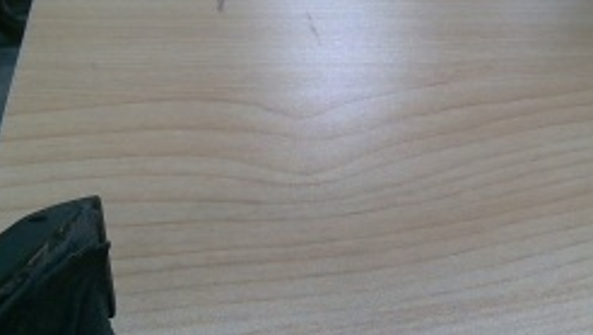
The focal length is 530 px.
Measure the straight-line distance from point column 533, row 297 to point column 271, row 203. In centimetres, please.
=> About 7.3 cm, straight-line.
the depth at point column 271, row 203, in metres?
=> The camera is 0.144 m from point column 271, row 203.
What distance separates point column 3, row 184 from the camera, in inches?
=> Close to 5.6 in.
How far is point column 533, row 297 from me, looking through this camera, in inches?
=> Around 5.1 in.
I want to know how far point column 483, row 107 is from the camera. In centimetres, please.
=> 18.1 cm or so.
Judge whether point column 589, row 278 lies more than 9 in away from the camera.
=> No.
